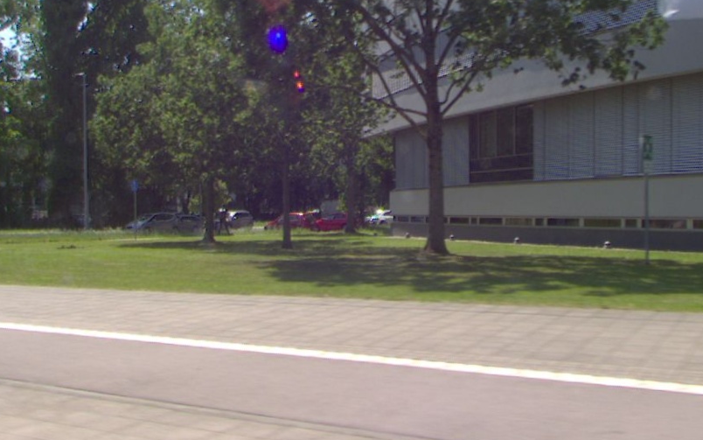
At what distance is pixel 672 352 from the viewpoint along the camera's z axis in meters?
7.32

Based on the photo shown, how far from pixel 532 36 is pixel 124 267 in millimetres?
9293

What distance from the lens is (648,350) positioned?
7.44 metres

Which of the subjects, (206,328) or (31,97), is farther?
(31,97)

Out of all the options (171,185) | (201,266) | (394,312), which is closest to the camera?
(394,312)

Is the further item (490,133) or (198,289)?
(490,133)

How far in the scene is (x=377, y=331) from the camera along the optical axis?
863 centimetres

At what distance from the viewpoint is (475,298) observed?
35.6ft

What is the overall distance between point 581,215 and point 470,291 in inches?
661

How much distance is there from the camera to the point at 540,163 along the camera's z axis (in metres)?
29.4

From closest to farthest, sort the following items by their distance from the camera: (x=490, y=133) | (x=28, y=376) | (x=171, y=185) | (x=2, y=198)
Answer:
(x=28, y=376), (x=490, y=133), (x=171, y=185), (x=2, y=198)

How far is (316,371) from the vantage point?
6.78 meters

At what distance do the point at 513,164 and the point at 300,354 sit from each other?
80.5ft

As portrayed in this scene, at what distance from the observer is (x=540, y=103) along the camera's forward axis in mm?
29457

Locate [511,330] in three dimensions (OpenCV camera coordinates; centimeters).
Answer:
(159, 106, 856)

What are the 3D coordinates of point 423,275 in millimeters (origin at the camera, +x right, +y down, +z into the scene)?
(1209, 893, 14499)

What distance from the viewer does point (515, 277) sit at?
13.8 metres

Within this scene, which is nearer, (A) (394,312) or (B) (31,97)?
(A) (394,312)

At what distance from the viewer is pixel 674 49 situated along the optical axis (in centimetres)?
2355

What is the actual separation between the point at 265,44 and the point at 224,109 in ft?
23.0

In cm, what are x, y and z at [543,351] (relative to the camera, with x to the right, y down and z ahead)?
(165, 109, 744)

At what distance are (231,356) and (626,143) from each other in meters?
20.9

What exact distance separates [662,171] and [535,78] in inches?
224
